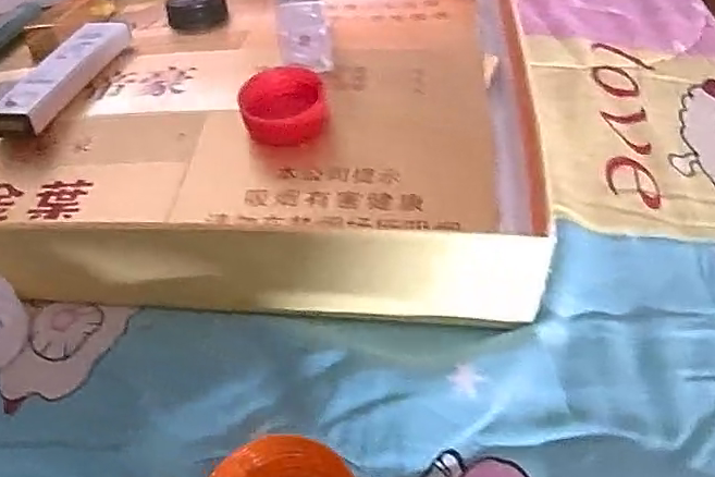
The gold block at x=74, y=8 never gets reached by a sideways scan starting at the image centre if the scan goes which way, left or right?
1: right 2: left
1: right
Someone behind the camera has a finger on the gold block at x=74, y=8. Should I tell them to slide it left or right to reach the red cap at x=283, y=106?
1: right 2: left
1: right
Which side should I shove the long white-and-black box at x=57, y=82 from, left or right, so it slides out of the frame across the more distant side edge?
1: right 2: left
2: left
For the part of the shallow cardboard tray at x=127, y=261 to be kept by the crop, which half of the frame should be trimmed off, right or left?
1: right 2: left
1: right
